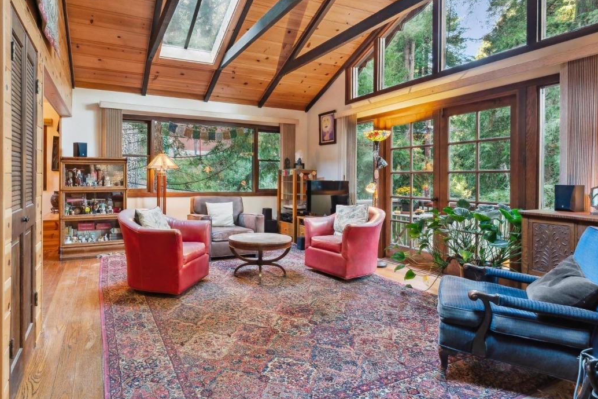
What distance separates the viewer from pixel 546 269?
3.14m

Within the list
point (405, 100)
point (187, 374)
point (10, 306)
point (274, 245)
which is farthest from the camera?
point (405, 100)

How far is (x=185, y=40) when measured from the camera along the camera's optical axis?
502 centimetres

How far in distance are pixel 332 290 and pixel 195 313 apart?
1418 millimetres

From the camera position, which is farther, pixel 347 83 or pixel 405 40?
pixel 347 83

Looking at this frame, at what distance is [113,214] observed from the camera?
5050mm

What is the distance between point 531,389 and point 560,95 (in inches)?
103

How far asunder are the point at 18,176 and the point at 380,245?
4.55 m

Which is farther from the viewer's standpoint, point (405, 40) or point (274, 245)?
point (405, 40)

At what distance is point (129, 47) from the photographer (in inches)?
179

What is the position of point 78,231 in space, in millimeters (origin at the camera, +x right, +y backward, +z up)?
(-3233, -4862, -467)

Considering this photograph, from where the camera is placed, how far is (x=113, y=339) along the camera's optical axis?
2.47 metres

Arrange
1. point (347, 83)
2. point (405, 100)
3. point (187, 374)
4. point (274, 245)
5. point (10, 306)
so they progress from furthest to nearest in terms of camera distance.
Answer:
point (347, 83) > point (405, 100) > point (274, 245) > point (187, 374) > point (10, 306)

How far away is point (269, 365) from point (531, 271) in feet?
7.80

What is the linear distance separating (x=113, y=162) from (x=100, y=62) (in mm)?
1459

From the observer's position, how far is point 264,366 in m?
2.23

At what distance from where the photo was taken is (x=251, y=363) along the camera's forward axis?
226cm

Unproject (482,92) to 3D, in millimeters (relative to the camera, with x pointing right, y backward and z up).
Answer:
(2006, -4101, 1202)

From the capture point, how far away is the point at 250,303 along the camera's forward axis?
3231 millimetres

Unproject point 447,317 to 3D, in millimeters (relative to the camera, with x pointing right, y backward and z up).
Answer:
(863, -2266, -685)

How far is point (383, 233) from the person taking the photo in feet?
17.6

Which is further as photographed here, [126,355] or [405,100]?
[405,100]

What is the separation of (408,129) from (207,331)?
3.76m
